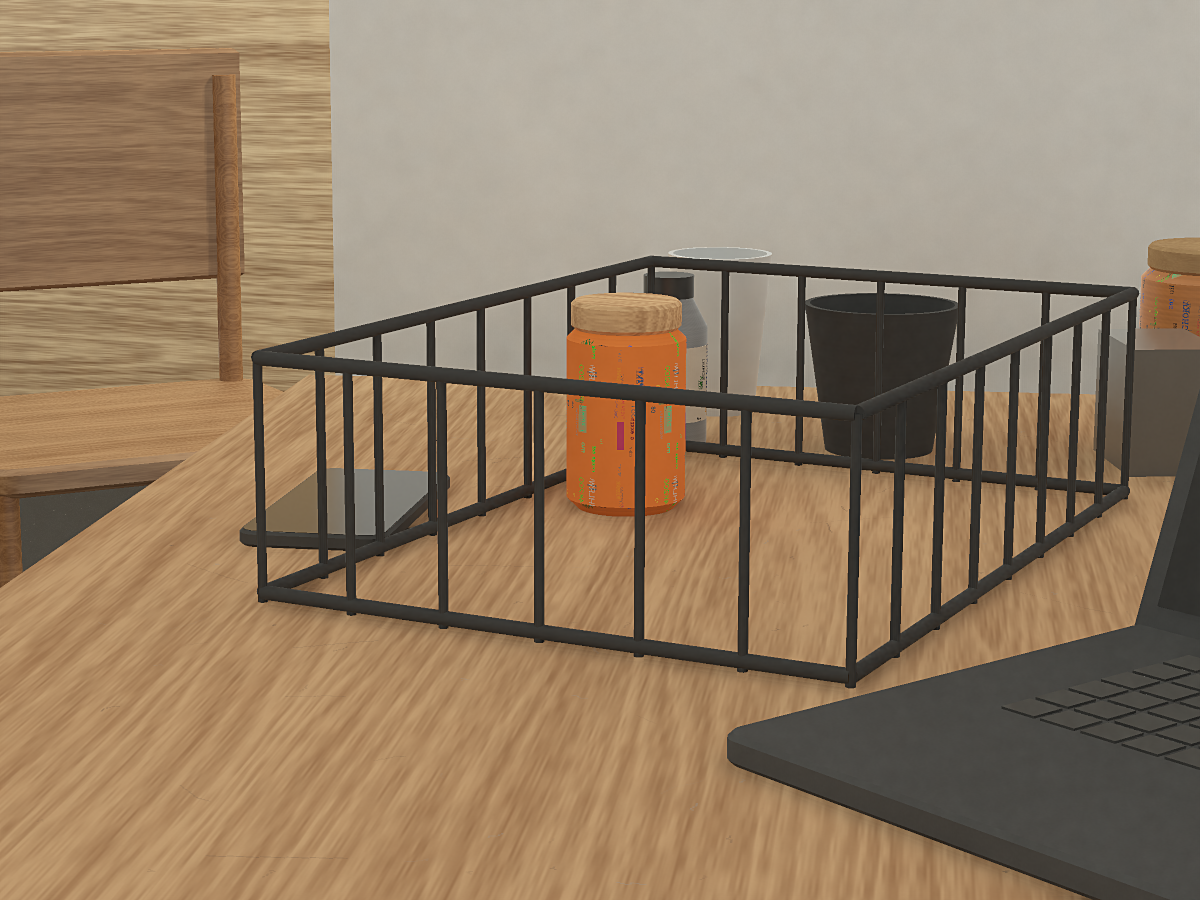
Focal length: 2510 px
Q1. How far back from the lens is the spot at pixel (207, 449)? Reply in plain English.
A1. 148 centimeters or so.

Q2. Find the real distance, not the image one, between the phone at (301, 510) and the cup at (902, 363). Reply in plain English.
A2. Around 37 centimeters.

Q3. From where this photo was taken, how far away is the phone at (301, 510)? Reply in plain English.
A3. Maybe 128 centimeters.

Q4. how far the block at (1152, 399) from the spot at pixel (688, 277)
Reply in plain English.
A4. It comes to 28 centimeters.

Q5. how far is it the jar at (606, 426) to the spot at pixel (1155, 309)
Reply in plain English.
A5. The distance is about 39 centimeters.

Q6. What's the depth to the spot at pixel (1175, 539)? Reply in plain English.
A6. The depth is 105 centimeters.

